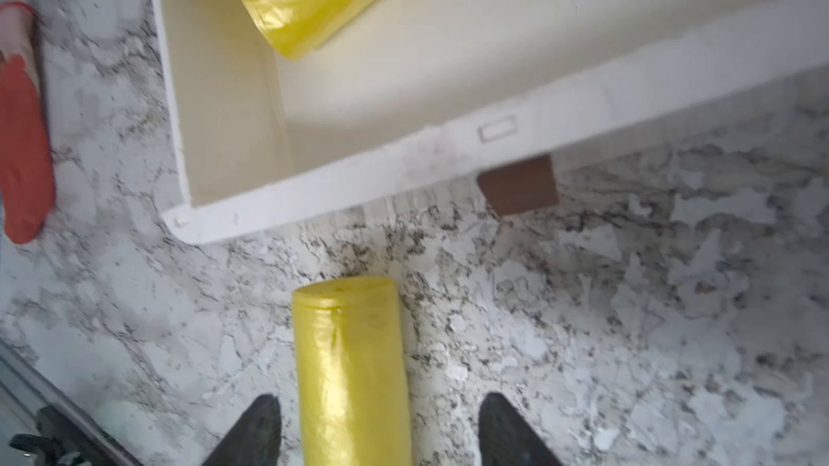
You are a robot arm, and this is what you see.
<question>Quick sanity check: is the yellow roll located at (344,314) closer than 1.5 in to the end effector tips?
(a) No
(b) Yes</question>
<answer>a</answer>
